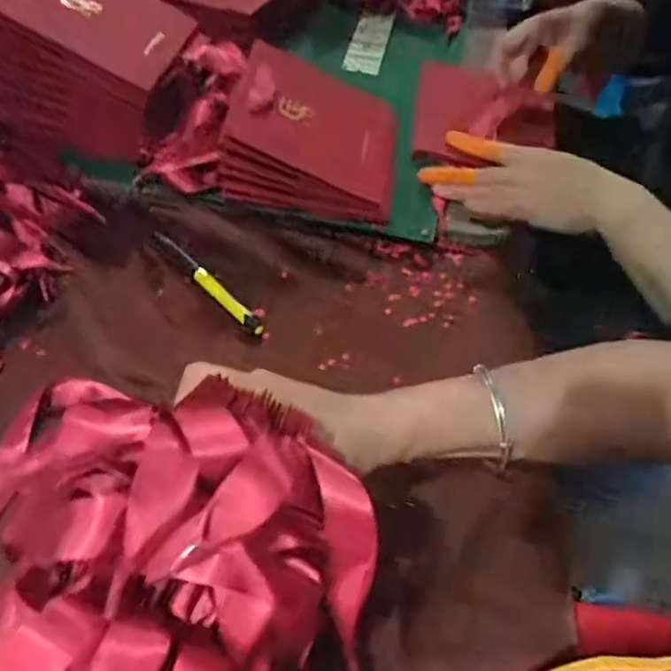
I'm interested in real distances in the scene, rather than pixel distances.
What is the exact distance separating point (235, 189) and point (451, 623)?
14.00 inches

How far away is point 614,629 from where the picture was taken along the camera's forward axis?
342mm

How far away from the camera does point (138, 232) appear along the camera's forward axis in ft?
1.663

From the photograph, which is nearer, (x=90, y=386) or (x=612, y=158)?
(x=90, y=386)

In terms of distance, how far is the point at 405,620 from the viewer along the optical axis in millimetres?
363

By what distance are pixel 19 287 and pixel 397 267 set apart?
287 mm

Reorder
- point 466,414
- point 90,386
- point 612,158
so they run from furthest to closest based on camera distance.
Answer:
point 612,158 > point 90,386 > point 466,414

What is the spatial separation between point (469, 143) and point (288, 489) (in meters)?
0.437

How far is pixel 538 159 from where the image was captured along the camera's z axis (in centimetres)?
53.8

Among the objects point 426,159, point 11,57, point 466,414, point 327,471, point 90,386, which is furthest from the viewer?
point 426,159

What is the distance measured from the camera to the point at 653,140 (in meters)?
0.812

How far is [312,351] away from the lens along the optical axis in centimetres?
46.4

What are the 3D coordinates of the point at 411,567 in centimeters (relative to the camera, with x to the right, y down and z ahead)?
(4.5, 13.8, 37.4)

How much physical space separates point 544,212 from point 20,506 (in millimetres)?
450

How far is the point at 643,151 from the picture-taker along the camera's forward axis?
84.0cm

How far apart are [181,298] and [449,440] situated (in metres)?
0.249

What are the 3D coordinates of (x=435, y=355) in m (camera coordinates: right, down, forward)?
(0.074, 0.015, 0.469)

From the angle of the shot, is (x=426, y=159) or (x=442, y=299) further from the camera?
(x=426, y=159)

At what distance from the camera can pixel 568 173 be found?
1.739ft

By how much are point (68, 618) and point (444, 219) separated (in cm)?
42.6

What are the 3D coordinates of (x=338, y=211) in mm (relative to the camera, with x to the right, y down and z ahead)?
(3, -102, 516)

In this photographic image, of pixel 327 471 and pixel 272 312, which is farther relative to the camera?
pixel 272 312

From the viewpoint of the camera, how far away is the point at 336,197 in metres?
0.511
